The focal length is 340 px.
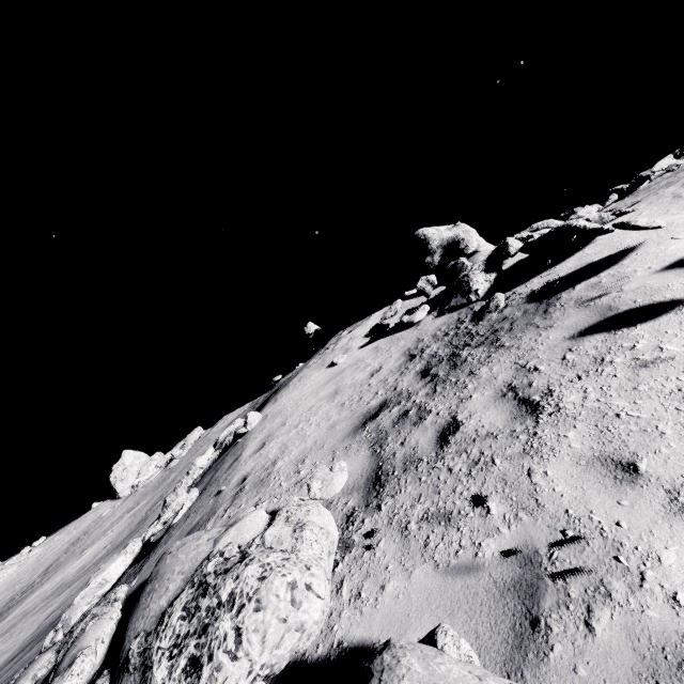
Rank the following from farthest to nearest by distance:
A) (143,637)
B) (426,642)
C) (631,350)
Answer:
(631,350)
(143,637)
(426,642)

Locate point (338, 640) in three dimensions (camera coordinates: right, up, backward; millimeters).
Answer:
(-31, -2496, -2857)

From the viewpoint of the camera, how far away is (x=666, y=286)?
4652 millimetres

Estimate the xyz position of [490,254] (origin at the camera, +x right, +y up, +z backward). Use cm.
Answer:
(436, 256, -1007)

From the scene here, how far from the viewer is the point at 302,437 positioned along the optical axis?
7059 millimetres

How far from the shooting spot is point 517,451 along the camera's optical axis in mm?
3488

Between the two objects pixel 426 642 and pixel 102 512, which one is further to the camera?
pixel 102 512

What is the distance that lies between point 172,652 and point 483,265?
32.9ft

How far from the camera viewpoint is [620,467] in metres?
2.69

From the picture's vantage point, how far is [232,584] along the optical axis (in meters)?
2.80

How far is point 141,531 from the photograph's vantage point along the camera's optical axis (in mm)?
13477

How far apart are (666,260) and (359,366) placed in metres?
6.85

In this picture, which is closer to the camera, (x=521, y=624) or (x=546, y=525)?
(x=521, y=624)

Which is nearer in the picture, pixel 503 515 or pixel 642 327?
pixel 503 515

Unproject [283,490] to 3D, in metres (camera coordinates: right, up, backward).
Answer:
(-0.93, -2.37, -5.48)

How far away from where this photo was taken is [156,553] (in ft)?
22.8

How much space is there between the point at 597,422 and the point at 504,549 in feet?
5.04

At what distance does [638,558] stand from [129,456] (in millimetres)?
34470

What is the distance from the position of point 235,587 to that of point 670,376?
14.1 feet

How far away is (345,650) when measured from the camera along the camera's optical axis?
2.74 metres

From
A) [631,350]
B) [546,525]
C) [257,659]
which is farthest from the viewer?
[631,350]

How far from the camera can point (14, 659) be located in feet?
30.4

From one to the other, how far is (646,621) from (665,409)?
1.83 m
